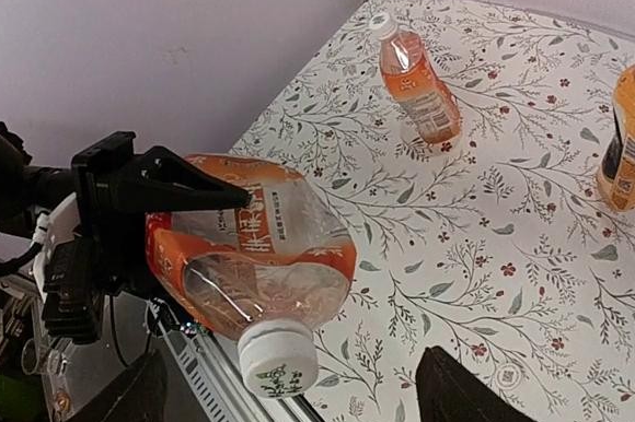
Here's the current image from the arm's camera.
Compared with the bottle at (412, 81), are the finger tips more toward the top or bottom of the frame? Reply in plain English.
The finger tips are nearer the bottom of the frame than the bottle at (412, 81).

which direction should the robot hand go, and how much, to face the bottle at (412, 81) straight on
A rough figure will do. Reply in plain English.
Relative to where the gripper currently aims, the bottle at (412, 81) lies 15 centimetres right and 2 centimetres up.

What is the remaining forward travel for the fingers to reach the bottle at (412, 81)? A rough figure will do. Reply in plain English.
Looking down the gripper's axis, the fingertips are behind the bottle at (412, 81) by 35 centimetres.

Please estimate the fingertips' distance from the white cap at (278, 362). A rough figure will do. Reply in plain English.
Distance from the claw tips to the white cap at (278, 362) is estimated at 3 centimetres.

